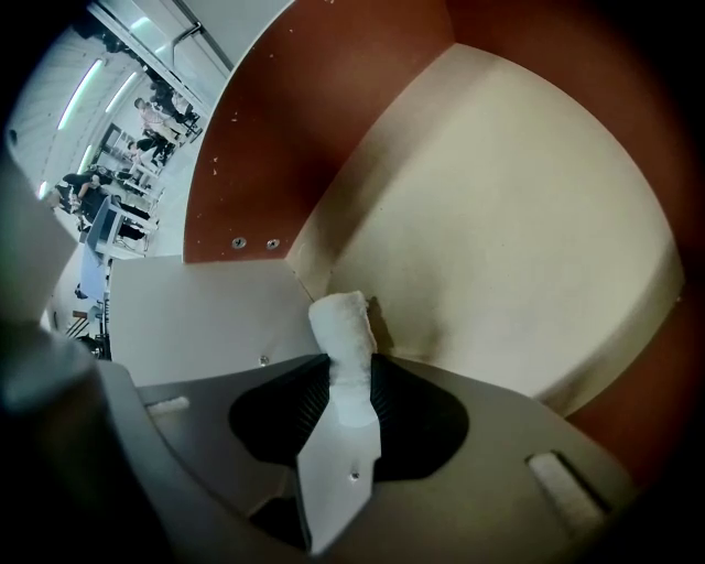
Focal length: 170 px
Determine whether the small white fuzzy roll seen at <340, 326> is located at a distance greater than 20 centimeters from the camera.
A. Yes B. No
B

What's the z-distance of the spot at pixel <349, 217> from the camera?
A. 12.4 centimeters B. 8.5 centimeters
A

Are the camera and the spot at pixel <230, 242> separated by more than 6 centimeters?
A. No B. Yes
B

